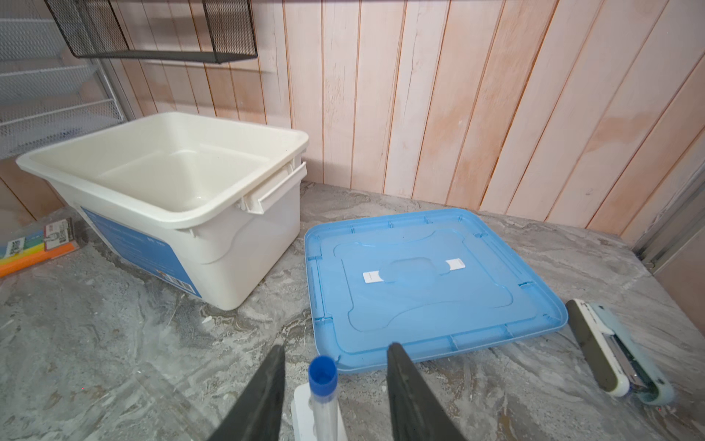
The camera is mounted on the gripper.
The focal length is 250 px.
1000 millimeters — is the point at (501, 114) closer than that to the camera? Yes.
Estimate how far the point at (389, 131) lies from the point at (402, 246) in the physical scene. 223 millimeters.
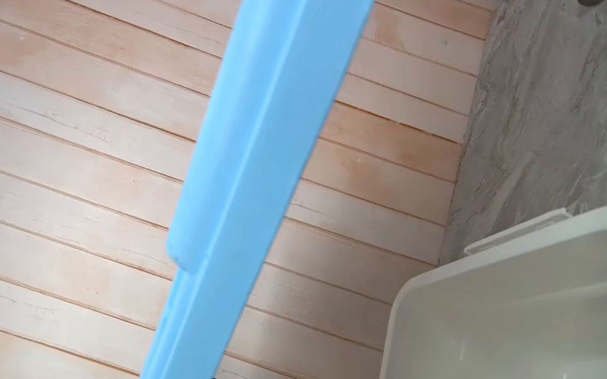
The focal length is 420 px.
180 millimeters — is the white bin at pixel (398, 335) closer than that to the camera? No.
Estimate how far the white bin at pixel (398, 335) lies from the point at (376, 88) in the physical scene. 469 millimeters.
